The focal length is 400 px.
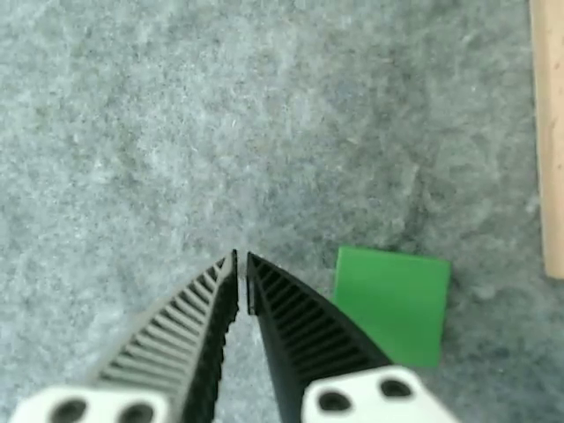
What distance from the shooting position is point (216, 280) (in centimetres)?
11.2

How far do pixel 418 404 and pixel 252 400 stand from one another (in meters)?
0.098

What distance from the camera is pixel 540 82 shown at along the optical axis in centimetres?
12.7

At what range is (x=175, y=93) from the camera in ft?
0.476

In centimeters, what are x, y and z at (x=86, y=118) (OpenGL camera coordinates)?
(-7.0, 3.4, -15.1)

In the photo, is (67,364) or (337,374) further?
(67,364)

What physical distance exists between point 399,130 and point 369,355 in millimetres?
80

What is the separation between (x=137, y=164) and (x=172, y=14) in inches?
2.16

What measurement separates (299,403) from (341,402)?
0.010 m

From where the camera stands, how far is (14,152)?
155 millimetres

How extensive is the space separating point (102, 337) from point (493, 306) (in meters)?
0.146

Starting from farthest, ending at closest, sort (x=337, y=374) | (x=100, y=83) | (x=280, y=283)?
(x=100, y=83) > (x=280, y=283) > (x=337, y=374)

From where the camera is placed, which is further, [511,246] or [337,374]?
[511,246]

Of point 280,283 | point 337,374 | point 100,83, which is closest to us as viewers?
point 337,374

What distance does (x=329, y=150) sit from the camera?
14.0 centimetres

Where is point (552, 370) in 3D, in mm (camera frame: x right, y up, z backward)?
(98, -57, -140)

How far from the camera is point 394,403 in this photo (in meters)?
0.070

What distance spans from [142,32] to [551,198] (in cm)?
14.9

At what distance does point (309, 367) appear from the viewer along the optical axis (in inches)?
3.36

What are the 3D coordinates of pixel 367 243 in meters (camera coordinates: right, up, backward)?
(0.033, -0.012, -0.142)

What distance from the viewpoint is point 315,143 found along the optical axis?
0.141m

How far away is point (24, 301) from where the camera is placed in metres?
0.160

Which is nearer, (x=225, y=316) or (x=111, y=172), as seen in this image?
(x=225, y=316)
